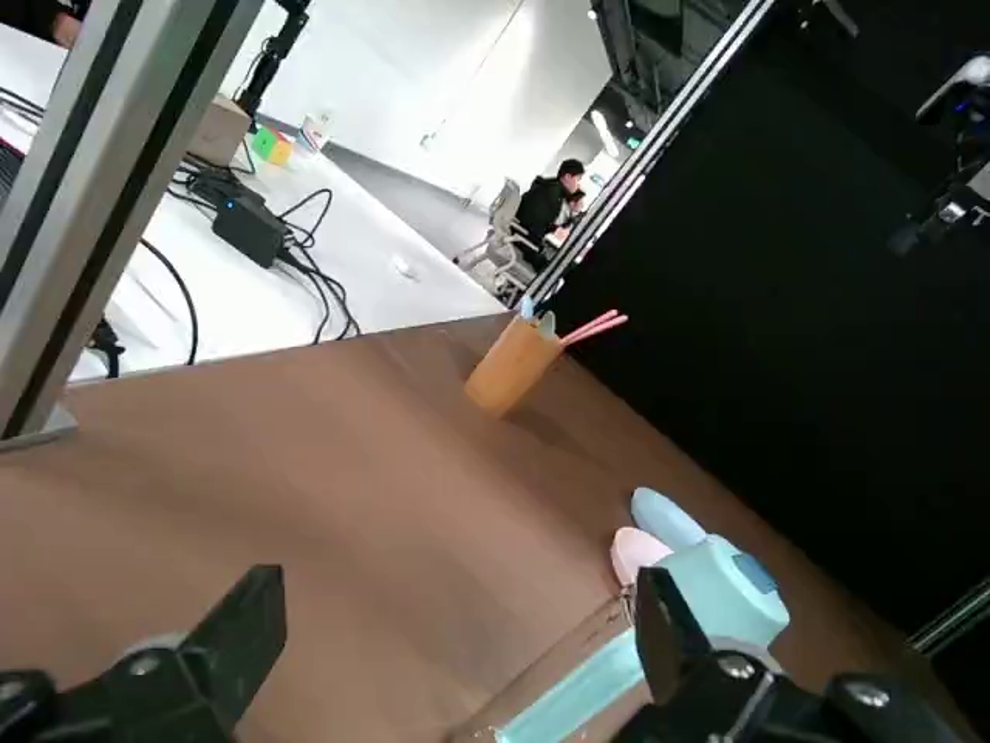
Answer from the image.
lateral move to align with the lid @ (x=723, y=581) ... 0.110 meters right
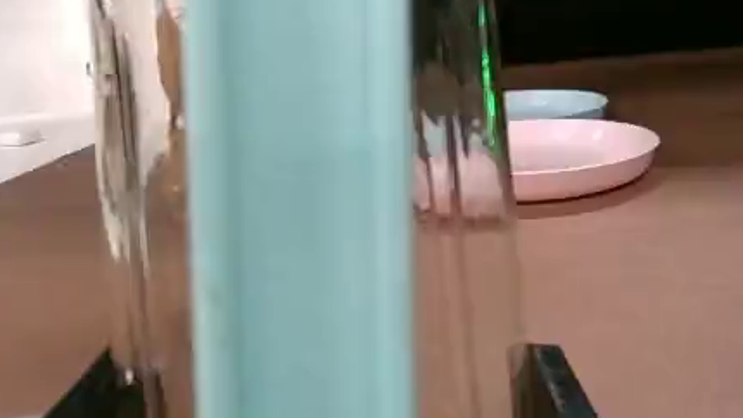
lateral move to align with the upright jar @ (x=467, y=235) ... 0.026 meters right
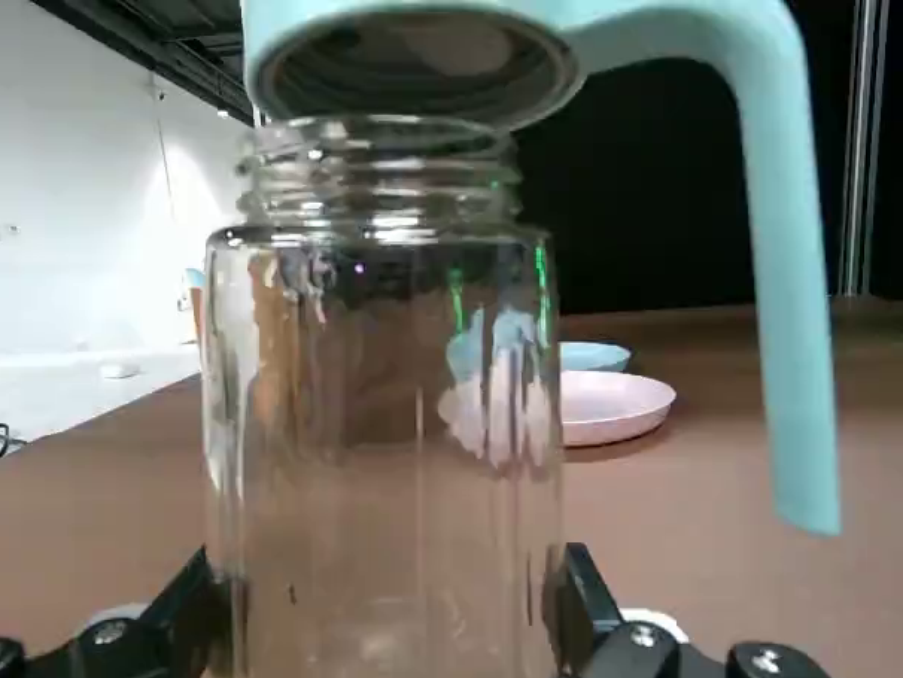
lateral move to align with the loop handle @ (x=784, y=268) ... 0.064 meters right
